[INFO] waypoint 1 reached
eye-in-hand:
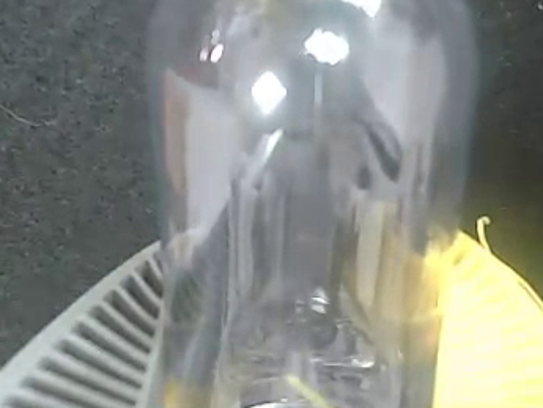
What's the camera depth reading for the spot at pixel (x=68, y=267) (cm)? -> 17.9 cm
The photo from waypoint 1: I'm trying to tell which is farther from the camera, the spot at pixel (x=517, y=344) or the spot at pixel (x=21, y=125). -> the spot at pixel (x=21, y=125)
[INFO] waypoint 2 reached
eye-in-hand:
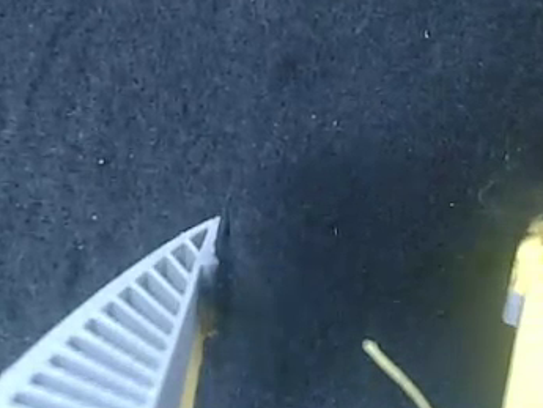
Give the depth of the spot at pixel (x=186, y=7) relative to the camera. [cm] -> 15.2 cm
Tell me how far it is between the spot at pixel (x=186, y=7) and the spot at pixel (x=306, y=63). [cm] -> 2.9 cm
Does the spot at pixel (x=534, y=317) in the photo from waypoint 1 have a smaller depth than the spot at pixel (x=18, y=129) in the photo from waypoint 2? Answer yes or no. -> yes
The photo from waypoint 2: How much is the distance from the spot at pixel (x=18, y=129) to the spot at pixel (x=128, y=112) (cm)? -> 2.3 cm
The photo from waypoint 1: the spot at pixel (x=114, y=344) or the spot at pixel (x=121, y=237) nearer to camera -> the spot at pixel (x=114, y=344)
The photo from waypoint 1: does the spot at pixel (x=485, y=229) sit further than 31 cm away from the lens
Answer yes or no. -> no
